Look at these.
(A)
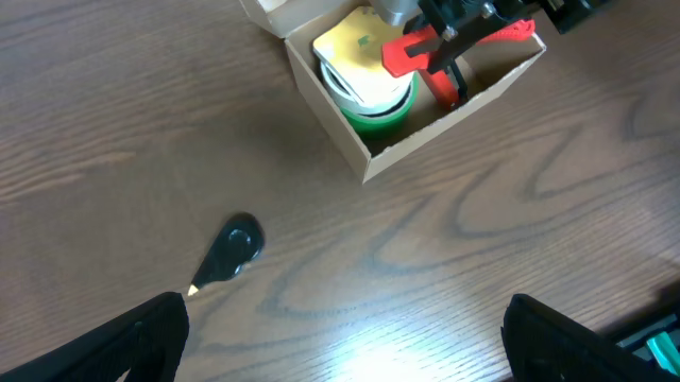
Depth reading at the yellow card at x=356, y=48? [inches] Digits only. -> 12.1
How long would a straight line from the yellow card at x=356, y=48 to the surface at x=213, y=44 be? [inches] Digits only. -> 8.1
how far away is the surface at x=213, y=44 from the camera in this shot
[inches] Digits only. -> 16.2
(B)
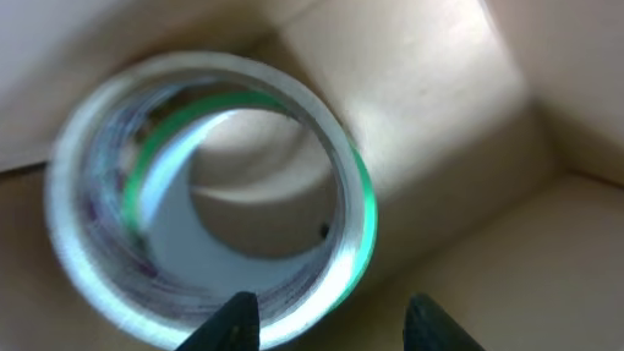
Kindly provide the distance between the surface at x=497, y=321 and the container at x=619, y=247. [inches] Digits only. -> 1.8
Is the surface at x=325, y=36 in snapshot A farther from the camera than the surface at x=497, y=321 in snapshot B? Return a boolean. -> true
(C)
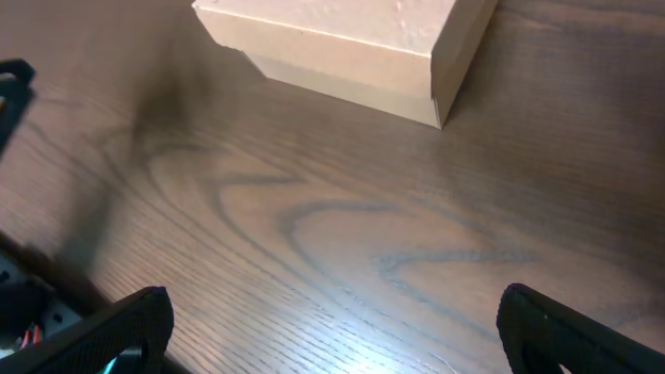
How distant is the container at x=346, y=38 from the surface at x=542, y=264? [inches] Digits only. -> 7.9
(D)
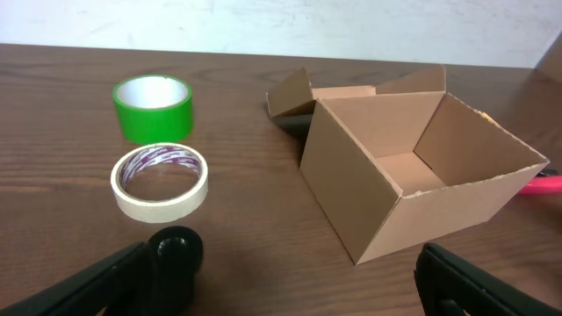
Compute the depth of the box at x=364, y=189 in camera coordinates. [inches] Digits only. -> 9.2
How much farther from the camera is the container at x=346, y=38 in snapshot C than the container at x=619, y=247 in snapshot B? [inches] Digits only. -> 3.2
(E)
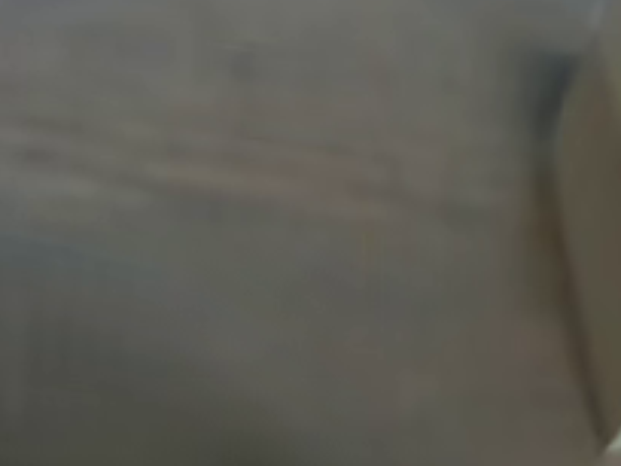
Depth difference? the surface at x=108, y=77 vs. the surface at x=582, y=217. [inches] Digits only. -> 1.9
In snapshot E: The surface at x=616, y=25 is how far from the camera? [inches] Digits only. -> 11.6
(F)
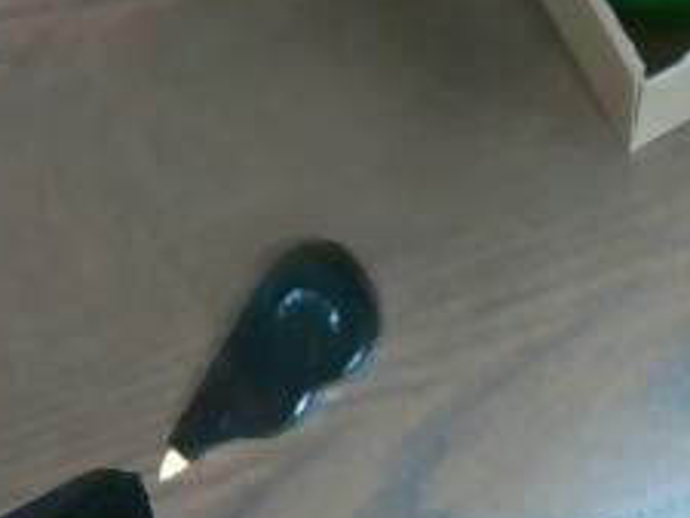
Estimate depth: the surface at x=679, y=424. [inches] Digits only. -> 13.7
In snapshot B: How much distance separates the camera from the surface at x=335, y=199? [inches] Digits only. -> 7.3
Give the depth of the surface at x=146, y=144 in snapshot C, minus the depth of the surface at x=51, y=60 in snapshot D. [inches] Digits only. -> -2.4
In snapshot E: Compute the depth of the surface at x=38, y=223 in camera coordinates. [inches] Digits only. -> 12.1
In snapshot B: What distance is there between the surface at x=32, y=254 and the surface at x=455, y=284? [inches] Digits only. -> 5.9
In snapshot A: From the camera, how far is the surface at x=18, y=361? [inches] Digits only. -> 13.7
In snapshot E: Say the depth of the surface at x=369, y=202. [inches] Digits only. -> 13.1
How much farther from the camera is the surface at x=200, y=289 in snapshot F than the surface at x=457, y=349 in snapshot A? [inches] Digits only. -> 2.1
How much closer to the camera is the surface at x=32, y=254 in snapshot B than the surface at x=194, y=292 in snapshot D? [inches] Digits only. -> 4.0
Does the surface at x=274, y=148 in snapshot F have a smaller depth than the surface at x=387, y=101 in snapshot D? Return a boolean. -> false
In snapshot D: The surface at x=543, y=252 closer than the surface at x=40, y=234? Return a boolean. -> false
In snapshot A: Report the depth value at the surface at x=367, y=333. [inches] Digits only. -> 13.8
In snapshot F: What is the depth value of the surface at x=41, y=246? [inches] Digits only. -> 16.4
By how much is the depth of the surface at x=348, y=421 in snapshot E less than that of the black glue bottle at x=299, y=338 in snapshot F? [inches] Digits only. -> 3.9
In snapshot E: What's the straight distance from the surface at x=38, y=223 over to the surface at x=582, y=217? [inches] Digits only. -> 6.4
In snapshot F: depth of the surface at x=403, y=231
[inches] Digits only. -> 15.0
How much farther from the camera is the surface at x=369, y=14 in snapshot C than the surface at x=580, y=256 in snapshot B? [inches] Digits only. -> 2.9
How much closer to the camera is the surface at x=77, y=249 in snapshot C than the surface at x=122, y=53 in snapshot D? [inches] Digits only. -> 4.6
